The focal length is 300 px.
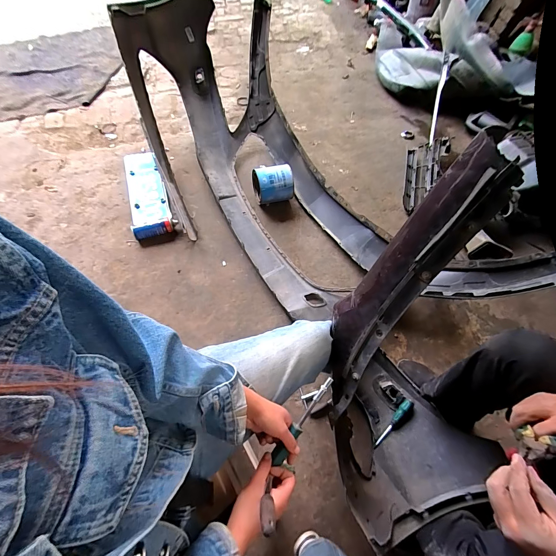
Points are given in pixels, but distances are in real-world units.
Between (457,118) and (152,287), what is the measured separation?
5.937 feet

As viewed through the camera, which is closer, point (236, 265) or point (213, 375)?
point (213, 375)

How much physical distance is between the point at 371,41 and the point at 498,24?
0.758 metres

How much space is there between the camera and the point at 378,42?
189.9 cm

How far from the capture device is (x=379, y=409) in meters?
0.994

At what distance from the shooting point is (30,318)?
19.6 cm

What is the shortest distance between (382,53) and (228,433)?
7.455 feet

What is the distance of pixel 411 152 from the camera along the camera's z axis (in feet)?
5.004

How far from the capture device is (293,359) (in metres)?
0.583

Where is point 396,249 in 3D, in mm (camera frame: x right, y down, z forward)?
(234, -56, 586)

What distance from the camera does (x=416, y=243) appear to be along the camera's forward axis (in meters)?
0.550

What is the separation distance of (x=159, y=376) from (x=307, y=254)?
0.966m

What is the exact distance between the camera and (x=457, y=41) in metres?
1.577

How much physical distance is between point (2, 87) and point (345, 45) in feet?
7.024

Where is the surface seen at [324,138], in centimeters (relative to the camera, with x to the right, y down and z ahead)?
(25.3, -76.3, 161.9)

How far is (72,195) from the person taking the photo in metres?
1.343

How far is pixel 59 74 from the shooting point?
5.730 feet

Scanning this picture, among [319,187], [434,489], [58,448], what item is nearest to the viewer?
[58,448]

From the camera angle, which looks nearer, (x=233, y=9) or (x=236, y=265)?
(x=236, y=265)

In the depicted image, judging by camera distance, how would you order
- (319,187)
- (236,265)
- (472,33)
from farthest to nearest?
(472,33) > (319,187) > (236,265)

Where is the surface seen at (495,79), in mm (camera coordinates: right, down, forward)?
(1104, -1005, 1506)

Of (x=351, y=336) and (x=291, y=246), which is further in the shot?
(x=291, y=246)

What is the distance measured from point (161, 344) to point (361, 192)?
1.290 metres
